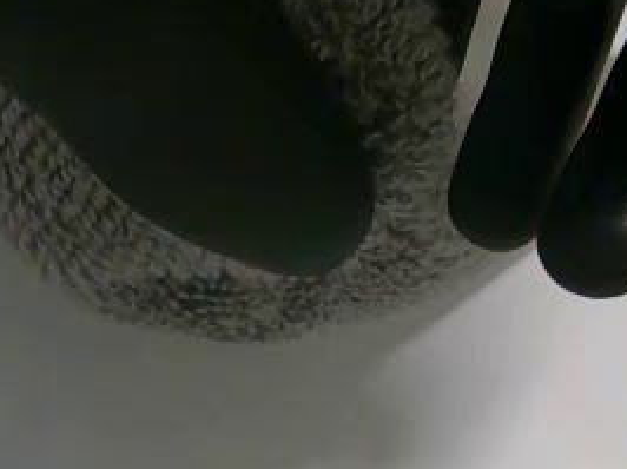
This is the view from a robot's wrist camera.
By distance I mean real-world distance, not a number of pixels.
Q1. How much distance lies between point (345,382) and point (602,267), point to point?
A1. ~8.2 centimetres

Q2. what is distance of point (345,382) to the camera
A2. ~19.0 centimetres

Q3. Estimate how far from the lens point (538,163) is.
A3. ~13.3 centimetres

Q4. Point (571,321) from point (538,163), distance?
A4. ~13.7 centimetres

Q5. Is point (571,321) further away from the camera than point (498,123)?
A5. Yes

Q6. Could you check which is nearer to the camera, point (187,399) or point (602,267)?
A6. Point (602,267)

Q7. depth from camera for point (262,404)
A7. ~17.2 centimetres

